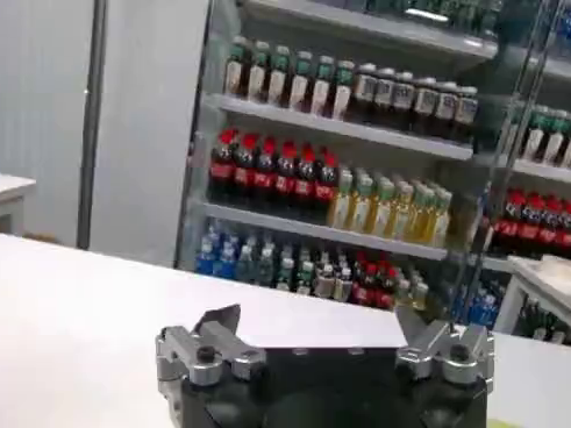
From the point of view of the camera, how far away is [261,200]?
134.1 centimetres

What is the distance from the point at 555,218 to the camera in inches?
52.66

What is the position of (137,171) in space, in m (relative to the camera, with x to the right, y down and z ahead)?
(-0.715, -0.205, 1.886)

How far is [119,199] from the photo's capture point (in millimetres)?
1925

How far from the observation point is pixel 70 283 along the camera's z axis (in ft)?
1.748

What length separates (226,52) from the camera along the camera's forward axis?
127.1cm

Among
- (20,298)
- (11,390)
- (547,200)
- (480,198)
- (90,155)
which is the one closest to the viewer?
(11,390)

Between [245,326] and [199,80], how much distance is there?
858 millimetres

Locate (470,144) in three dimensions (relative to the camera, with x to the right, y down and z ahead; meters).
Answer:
(0.640, -0.239, 1.305)

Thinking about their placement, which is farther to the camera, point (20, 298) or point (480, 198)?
point (480, 198)

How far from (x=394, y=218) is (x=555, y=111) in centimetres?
66.4

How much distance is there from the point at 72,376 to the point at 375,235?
43.25 inches

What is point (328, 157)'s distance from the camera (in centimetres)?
134.9

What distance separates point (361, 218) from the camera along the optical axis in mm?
1324

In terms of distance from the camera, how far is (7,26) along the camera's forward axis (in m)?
1.780

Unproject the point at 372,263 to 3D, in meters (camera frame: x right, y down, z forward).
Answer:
(0.320, 0.181, 1.392)

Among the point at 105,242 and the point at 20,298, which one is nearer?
the point at 20,298

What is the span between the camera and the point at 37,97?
72.36 inches

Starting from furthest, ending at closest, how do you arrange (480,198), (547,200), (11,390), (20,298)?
(547,200), (480,198), (20,298), (11,390)

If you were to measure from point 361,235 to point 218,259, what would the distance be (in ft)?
1.670

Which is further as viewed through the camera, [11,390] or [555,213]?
[555,213]

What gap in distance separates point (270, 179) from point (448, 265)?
688 millimetres

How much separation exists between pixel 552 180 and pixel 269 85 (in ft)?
3.986
